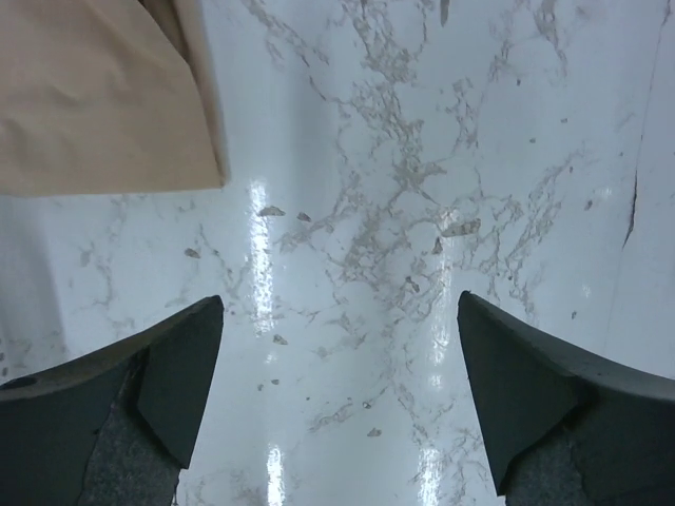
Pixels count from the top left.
**Give me the range from the camera to the spot at 583,420. I need it in cm.**
7.2cm

**Give me the range from the camera to the spot at 154,63. I need it in cm.**
23.2cm

**Give me the range from the camera to the spot at 640,363. I need it in cm.**
30.5cm

**Give me the range from the camera to the spot at 317,85. I need it in cm.**
25.4cm

**Give me the range from the camera to the spot at 443,263. I need it in cm.**
28.3cm

**Give me the range from the camera to the spot at 505,242. I need it in cm.**
28.1cm

**Work out how far the spot at 505,242 is from the spot at 640,363. I need it in cm.**
14.5cm

**distance camera the spot at 99,283
I need it in cm.**
28.2cm

